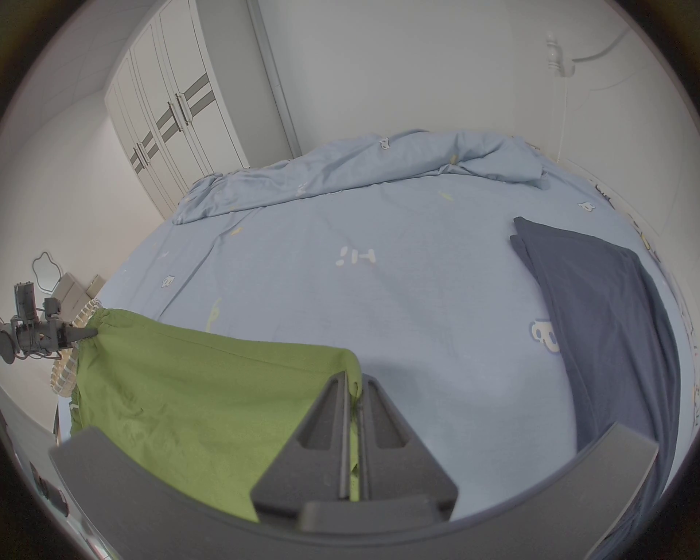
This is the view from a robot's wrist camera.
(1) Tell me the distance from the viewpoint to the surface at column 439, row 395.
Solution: Approximately 12 cm.
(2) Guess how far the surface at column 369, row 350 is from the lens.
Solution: Approximately 15 cm.
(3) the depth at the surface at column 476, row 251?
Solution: Approximately 20 cm.
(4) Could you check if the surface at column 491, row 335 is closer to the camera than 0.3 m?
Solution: Yes.
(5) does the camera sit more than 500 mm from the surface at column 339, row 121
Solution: Yes.
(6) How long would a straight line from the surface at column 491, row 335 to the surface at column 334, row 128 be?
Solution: Approximately 149 cm.
